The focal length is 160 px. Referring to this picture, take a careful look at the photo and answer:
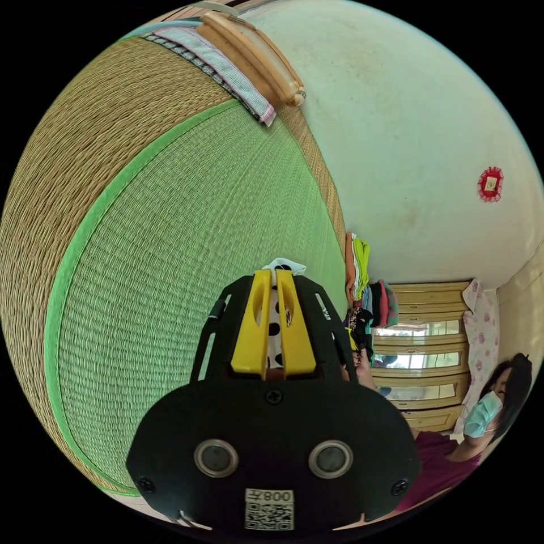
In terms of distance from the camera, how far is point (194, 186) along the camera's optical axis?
16.2cm

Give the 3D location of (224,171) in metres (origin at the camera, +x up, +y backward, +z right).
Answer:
(0.158, -0.201, -0.076)

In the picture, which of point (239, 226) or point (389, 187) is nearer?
point (239, 226)

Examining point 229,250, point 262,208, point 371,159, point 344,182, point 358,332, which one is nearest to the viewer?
point 229,250

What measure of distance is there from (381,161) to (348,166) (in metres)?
0.200

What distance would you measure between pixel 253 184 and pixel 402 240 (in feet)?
4.854

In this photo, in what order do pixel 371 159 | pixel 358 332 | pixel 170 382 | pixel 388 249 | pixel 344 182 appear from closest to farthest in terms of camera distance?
pixel 170 382
pixel 371 159
pixel 344 182
pixel 358 332
pixel 388 249

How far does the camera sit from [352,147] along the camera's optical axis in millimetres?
612

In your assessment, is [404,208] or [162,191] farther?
[404,208]

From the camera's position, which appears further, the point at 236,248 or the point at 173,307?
the point at 236,248

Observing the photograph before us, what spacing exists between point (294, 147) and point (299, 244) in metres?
0.331

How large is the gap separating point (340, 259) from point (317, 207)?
1.631 ft

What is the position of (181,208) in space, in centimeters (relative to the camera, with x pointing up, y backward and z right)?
(7.8, -15.2, -10.5)

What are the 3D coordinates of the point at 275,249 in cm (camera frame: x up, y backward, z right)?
(5.7, -31.9, 0.2)

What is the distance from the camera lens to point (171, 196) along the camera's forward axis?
0.459 feet

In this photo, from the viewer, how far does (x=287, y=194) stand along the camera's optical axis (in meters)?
0.367

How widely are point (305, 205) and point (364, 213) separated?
0.841 metres

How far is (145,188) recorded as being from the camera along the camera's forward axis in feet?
0.371

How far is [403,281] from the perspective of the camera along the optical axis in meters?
1.802

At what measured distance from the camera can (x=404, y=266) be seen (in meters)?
1.476

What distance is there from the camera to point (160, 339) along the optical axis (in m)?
0.127

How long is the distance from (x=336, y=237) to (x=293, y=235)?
0.566 meters

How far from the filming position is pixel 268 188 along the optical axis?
0.296 meters
